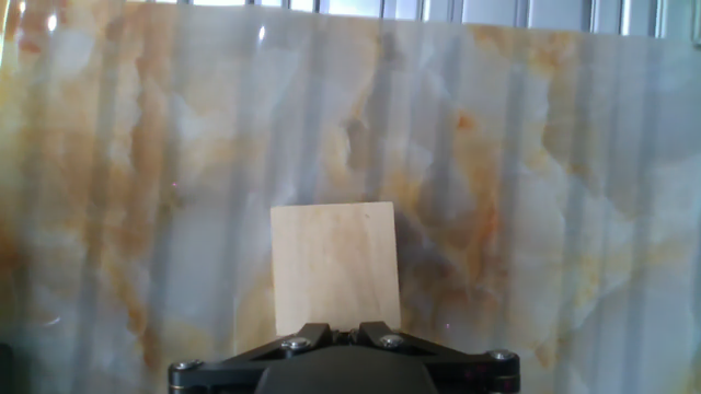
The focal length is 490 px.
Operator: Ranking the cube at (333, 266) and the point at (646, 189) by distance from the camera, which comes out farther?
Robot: point at (646, 189)
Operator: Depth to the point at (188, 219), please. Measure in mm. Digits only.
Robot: 289
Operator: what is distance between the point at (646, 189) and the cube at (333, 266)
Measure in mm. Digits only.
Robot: 207
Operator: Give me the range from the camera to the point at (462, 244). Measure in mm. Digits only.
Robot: 292
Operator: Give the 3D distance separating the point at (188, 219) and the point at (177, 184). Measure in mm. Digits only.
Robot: 21
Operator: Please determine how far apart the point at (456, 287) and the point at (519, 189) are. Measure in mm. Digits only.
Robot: 69
